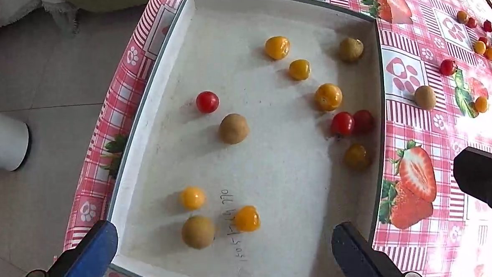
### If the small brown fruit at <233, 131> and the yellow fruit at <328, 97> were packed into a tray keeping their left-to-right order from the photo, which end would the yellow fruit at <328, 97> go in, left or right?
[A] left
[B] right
B

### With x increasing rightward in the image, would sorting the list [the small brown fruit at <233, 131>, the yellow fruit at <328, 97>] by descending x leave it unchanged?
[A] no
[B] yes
A

